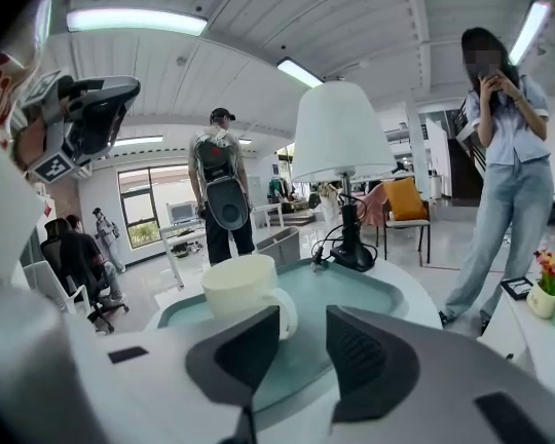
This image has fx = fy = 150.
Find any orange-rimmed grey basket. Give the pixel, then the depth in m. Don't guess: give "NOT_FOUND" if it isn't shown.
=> NOT_FOUND
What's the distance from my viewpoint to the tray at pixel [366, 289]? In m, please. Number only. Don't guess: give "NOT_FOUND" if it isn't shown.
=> 0.22
